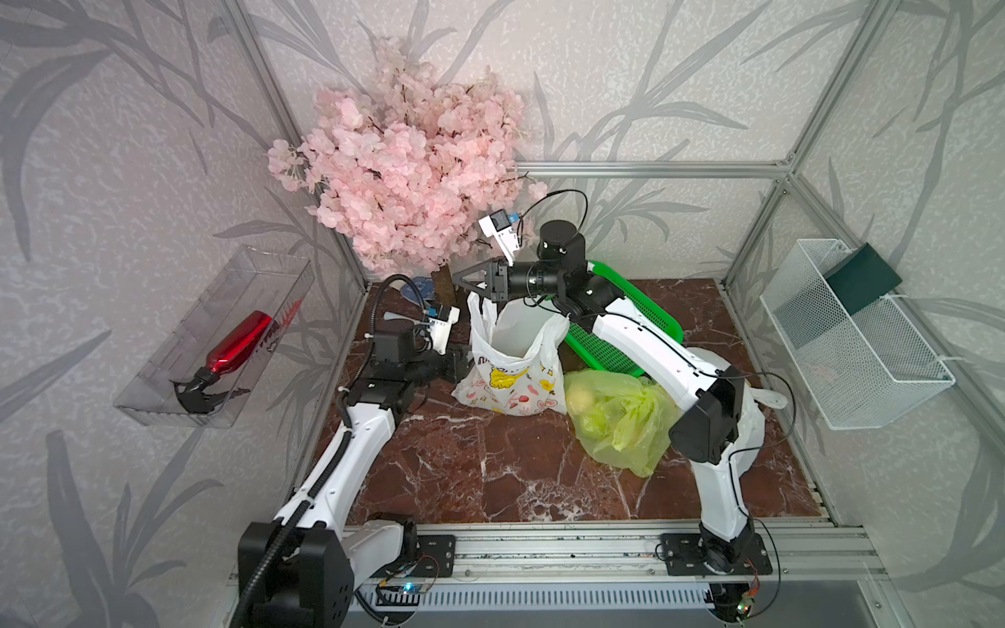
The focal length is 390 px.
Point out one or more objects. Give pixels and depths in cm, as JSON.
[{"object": "white wire mesh basket", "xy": [869, 371], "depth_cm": 62.3}, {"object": "red spray bottle", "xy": [235, 348], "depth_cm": 64.3}, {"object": "dark green card", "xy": [860, 277], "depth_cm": 74.9}]
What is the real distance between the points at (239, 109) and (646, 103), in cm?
84.4
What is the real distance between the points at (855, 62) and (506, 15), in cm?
70.0
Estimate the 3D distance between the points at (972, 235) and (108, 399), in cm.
128.3
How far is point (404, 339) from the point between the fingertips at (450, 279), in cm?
12.7
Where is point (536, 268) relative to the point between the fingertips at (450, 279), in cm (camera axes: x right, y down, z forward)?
14.8, -1.6, -2.6
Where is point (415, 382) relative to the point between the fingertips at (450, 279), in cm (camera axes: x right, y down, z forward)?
-6.1, 17.9, 0.6
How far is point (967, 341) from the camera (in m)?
0.600
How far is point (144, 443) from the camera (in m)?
0.575
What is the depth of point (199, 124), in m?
0.668
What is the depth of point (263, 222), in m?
0.831
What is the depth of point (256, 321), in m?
0.670
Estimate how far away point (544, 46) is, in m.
0.785
